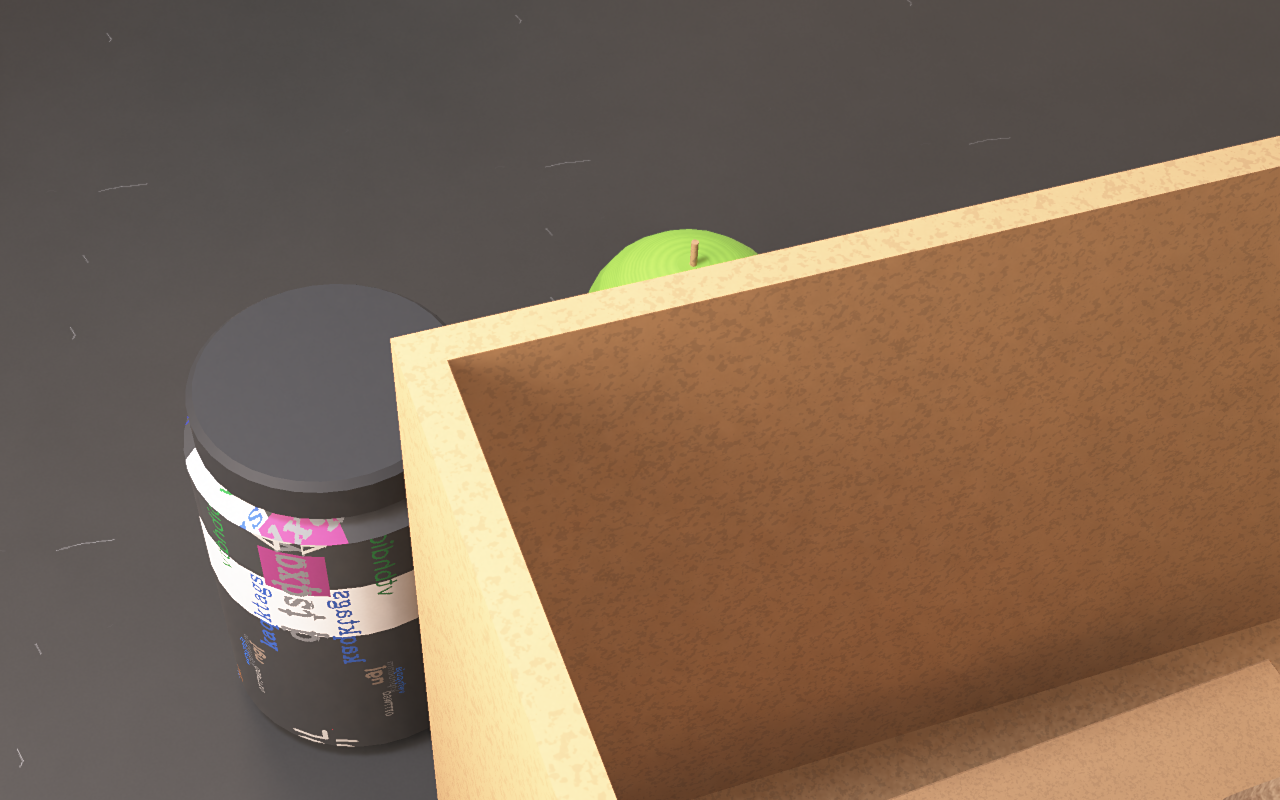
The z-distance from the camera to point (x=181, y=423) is 62.6 cm.
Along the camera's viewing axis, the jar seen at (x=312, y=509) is 45.3 cm out.
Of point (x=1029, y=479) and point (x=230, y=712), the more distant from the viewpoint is point (x=230, y=712).
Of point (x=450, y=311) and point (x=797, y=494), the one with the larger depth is point (x=450, y=311).
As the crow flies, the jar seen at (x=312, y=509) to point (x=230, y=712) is 12.6 cm.
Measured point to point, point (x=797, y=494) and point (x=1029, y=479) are 7.2 cm apart.
